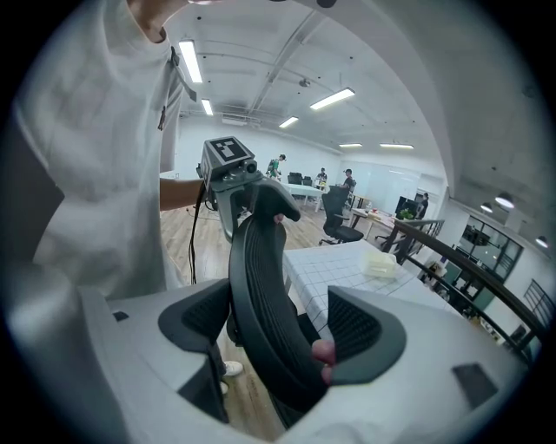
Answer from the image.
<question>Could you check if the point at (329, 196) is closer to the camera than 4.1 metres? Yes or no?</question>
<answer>yes</answer>
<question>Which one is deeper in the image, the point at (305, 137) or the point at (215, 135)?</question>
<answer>the point at (305, 137)</answer>
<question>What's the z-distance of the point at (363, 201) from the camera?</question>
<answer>6.18 metres</answer>
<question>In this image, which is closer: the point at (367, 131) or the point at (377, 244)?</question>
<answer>the point at (377, 244)</answer>
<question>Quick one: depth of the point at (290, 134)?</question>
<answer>5.92 metres</answer>
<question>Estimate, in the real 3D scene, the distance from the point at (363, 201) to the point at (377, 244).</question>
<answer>3.86 metres</answer>
